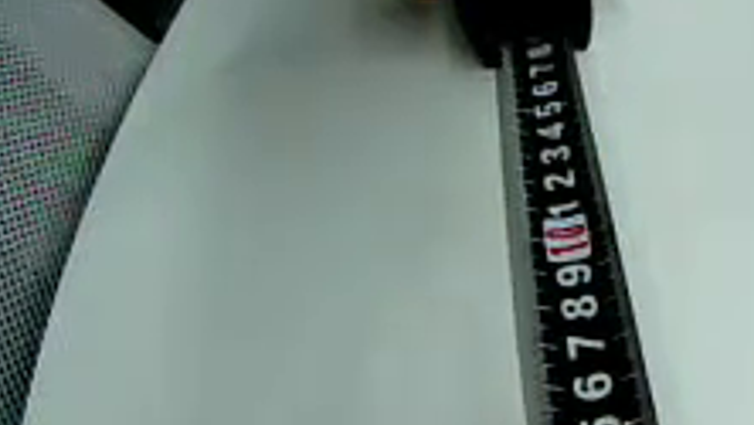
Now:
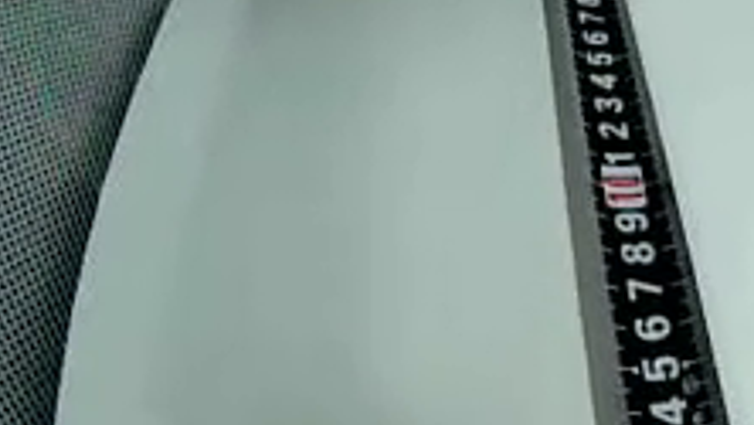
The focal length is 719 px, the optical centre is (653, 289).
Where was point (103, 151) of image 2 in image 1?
[55, 282]
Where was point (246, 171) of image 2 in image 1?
[178, 331]
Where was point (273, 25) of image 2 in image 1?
[215, 154]
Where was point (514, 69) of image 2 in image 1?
[467, 215]
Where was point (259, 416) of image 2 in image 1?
out of view
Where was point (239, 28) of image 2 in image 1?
[182, 156]
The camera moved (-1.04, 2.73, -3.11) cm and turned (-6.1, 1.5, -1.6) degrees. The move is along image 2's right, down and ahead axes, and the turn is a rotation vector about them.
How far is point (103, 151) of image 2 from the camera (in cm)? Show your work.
Same point in image 1: (55, 282)
Lens distortion: too large to triangulate
Depth ~ 24.4 cm
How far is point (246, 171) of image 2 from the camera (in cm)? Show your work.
Same point in image 1: (178, 331)
Lens distortion: too large to triangulate
Depth ~ 20.1 cm
